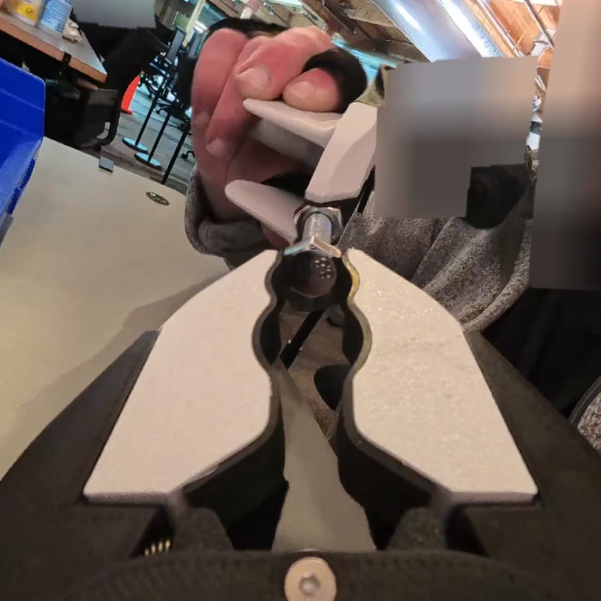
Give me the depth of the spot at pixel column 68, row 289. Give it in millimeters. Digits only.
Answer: 338
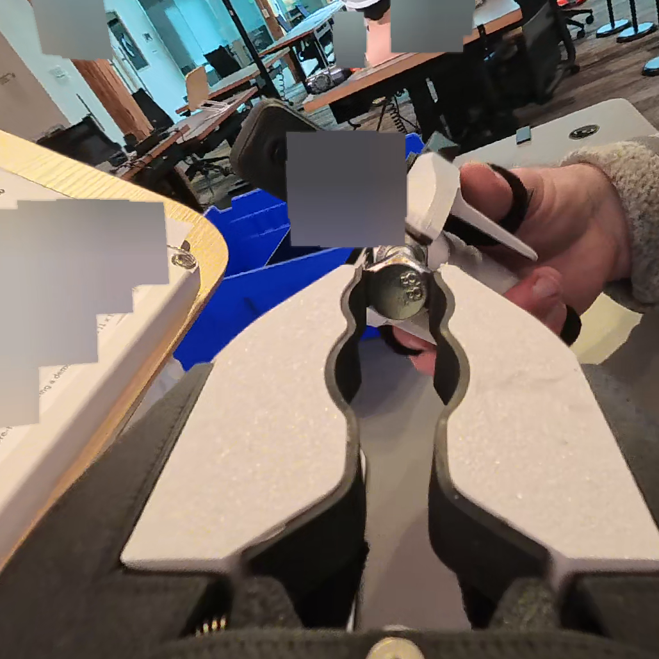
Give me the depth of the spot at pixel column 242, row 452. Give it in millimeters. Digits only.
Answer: 79
